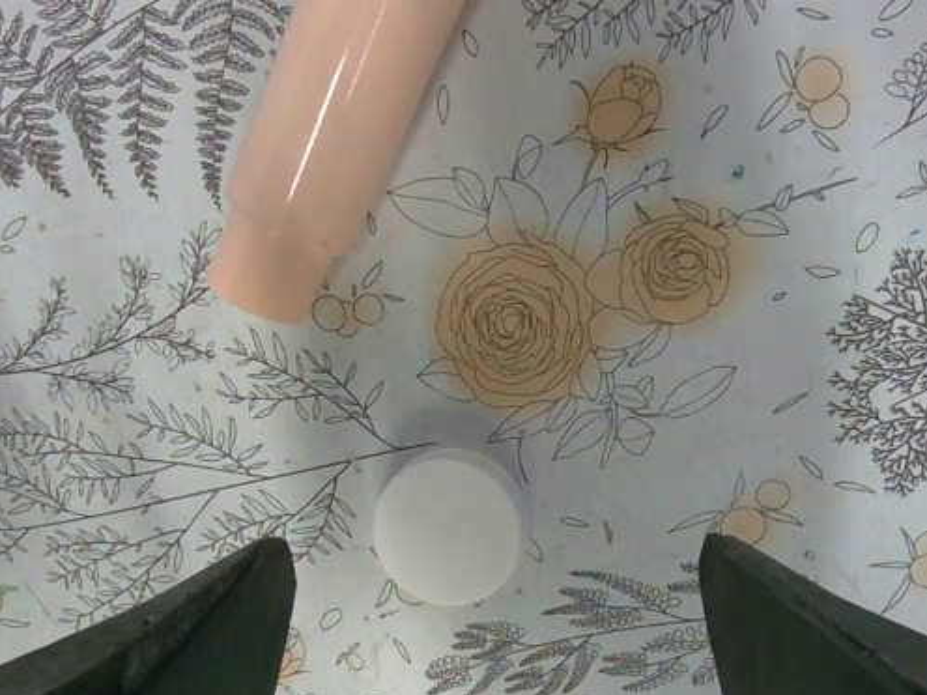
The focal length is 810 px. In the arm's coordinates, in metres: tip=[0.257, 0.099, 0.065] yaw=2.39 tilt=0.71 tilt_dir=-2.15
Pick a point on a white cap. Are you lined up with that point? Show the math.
White cap: at (449, 505)
Spot straight below the gripper: (534, 485)
Offset right in the image ≈ -0.020 m
Offset up in the image ≈ -0.004 m
Image right, in the arm's axes = (cos(yaw), sin(yaw)) = (cos(2.39), sin(2.39)) = (-0.731, 0.683)
Image up, in the arm's axes = (-sin(yaw), cos(yaw)) = (-0.683, -0.731)
Move = offset right × image right + offset up × image up = -0.020 × (-0.731, 0.683) + (-0.004) × (-0.683, -0.731) = (0.017, -0.011) m
Goal = tip + move = (0.257, 0.099) + (0.017, -0.011) = (0.274, 0.088) m
Length of the move = √(0.017² + (-0.011)²) = 0.02025 m
Lined up (within 0.02 m)? 0.02025 ≥ 0.02, so no
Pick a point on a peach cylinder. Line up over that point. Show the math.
Peach cylinder: at (361, 45)
Spot straight below the gripper: (534, 485)
Offset right in the image ≈ -0.033 m
Offset up in the image ≈ 0.099 m
Image right, in the arm's axes = (cos(yaw), sin(yaw)) = (cos(2.39), sin(2.39)) = (-0.731, 0.683)
Image up, in the arm's axes = (-sin(yaw), cos(yaw)) = (-0.683, -0.731)
Move = offset right × image right + offset up × image up = -0.033 × (-0.731, 0.683) + 0.099 × (-0.683, -0.731) = (-0.043, -0.095) m
Goal = tip + move = (0.257, 0.099) + (-0.043, -0.095) = (0.214, 0.004) m
Length of the move = √((-0.043)² + (-0.095)²) = 0.104 m
Lined up before moving (within 0.02 m)? 0.104 ≥ 0.02, so no
